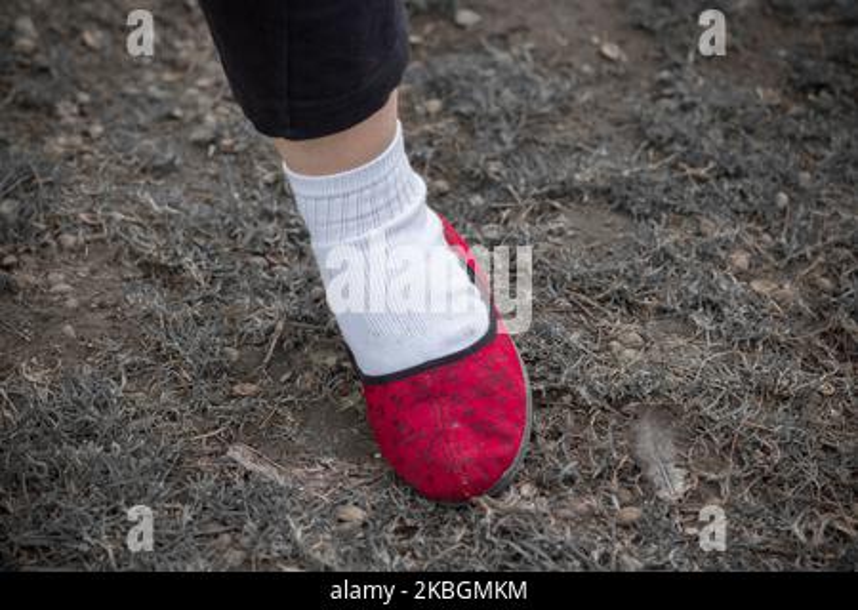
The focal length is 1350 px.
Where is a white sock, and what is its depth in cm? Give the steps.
Position in the image: (386, 264)
Endpoints: (344, 172), (433, 359)
Apparent size = √((433 - 344)² + (359 - 172)²) = 207 px
True size ≈ 11.9 cm
Distance from the camera = focal length · true size / apparent size = 1350 · 11.9 / 207 = 77.6 cm
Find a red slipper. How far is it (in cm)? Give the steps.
Position in the image: (456, 410)
Endpoints: (437, 500), (469, 248)
Apparent size = √((469 - 437)² + (500 - 248)²) = 254 px
True size ≈ 14.4 cm
Distance from the camera = focal length · true size / apparent size = 1350 · 14.4 / 254 = 76.5 cm
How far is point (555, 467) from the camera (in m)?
0.782
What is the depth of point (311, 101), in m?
0.674
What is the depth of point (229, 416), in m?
0.813
